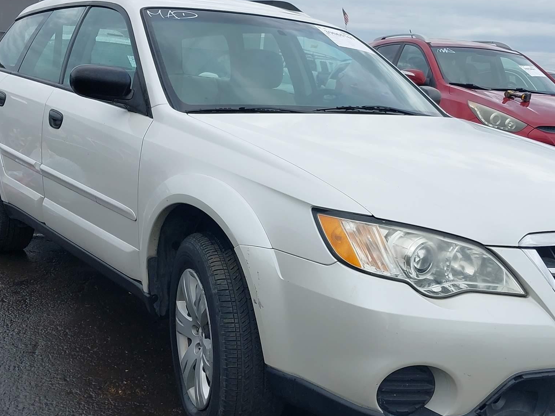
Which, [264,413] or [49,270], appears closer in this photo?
[264,413]

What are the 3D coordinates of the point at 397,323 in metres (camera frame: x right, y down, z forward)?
(0.35, 0.34, 2.17)

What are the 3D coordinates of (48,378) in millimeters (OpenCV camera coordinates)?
(-1043, 779, 3418)

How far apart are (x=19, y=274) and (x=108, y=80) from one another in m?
2.21

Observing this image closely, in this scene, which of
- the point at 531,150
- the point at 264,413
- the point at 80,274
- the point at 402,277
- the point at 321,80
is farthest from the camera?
the point at 80,274

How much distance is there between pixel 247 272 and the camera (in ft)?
8.19

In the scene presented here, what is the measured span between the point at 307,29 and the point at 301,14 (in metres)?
0.29

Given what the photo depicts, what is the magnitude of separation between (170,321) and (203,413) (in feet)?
1.51

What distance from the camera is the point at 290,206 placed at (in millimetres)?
2424

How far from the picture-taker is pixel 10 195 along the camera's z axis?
15.4ft

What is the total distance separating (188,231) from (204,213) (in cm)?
22

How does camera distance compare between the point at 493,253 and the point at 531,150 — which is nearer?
the point at 493,253

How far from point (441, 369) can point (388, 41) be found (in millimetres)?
7949

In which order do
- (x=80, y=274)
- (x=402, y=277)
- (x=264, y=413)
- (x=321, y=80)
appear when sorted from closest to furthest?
(x=402, y=277), (x=264, y=413), (x=321, y=80), (x=80, y=274)

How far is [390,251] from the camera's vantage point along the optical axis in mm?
2261

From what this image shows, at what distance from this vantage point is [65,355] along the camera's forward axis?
368 centimetres

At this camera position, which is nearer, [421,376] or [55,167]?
[421,376]

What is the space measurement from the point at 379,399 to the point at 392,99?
1975 millimetres

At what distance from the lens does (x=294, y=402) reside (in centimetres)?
245

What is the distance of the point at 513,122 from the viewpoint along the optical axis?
7.68 meters

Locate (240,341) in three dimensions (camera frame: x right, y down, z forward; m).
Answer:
(-0.13, 0.46, 2.54)

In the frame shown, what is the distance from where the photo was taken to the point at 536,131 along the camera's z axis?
762 cm

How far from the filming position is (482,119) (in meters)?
7.80
